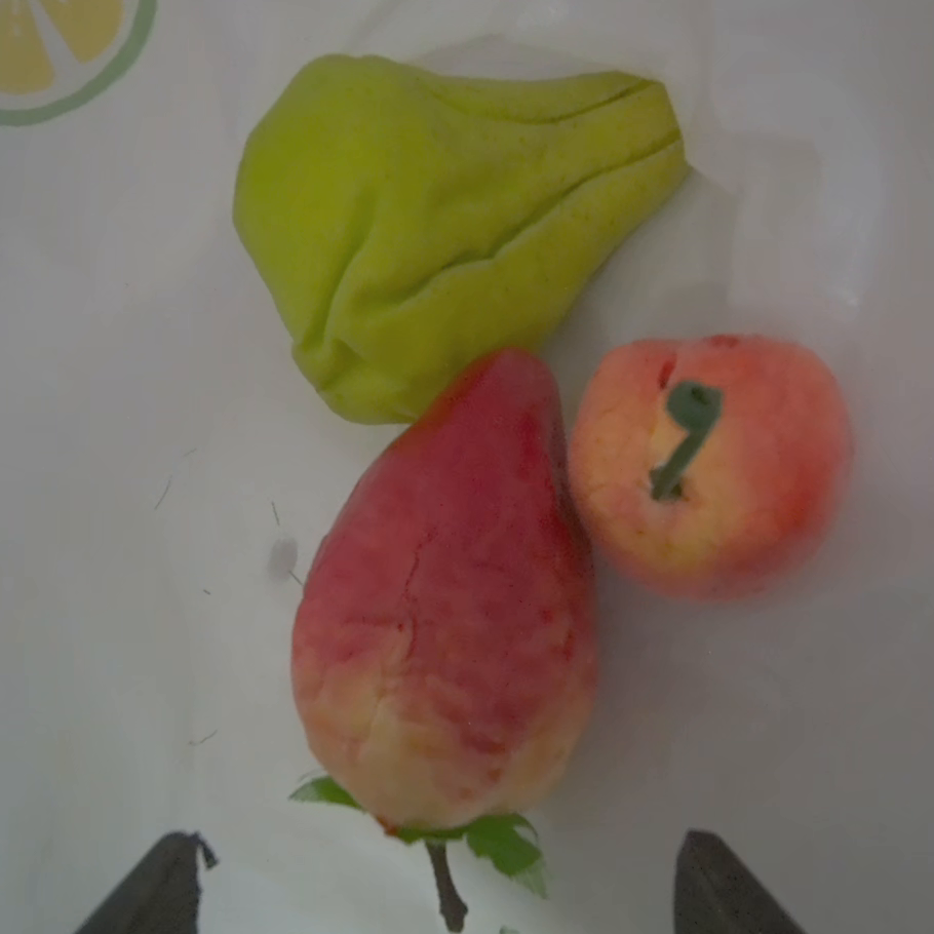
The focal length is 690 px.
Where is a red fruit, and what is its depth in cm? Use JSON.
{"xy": [443, 610], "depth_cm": 9.9}
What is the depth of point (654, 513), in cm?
10.0
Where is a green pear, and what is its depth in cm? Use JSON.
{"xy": [443, 228], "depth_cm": 11.5}
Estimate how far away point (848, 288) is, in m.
0.117
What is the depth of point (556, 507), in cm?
11.1
